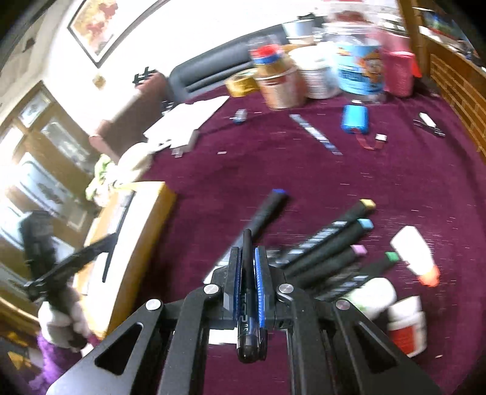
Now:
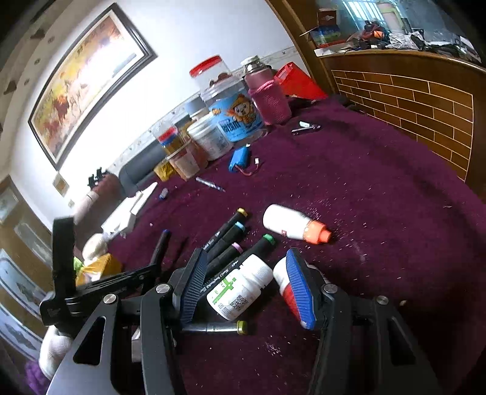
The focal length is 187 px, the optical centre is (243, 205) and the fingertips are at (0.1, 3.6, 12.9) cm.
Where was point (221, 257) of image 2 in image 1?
[340, 259]
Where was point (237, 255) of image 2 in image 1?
[355, 262]
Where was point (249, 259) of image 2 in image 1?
[377, 281]
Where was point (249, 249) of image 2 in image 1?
[372, 263]
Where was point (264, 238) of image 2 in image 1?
[386, 256]
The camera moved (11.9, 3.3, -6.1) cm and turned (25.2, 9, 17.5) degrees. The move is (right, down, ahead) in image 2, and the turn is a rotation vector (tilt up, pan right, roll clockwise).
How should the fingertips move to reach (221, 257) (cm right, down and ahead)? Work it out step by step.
Match in image 1: (340, 259)
Lens distortion: too large to triangulate
Depth: about 20.5 cm
Right of the camera: about -2.5 cm
Down from the camera: about 5.9 cm
From the fingertips = (right, down, depth) - fingertips = (-2.5, 5.9, 20.5) - (0.1, 3.6, 12.9) = (-2.6, 2.3, 7.6) cm
Would the fingertips close on that exact spot? no
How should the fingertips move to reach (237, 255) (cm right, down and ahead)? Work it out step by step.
Match in image 1: (355, 262)
Lens distortion: too large to triangulate
Depth: about 20.8 cm
Right of the camera = (x - centre x) * depth / focal length = (237 - 243) * 20.8 / 187 = -0.7 cm
Down from the camera = (y - centre y) * depth / focal length = (255 - 205) * 20.8 / 187 = 5.6 cm
From the fingertips = (right, down, depth) - fingertips = (-0.7, 5.6, 20.8) - (0.1, 3.6, 12.9) = (-0.8, 2.0, 7.9) cm
Would the fingertips close on that exact spot? no
